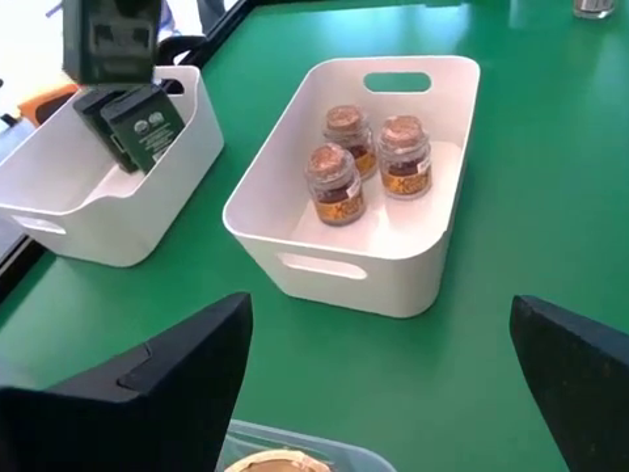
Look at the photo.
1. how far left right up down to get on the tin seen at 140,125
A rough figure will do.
Left: 19 cm, up: 2 cm
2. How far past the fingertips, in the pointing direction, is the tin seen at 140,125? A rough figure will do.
Around 31 cm
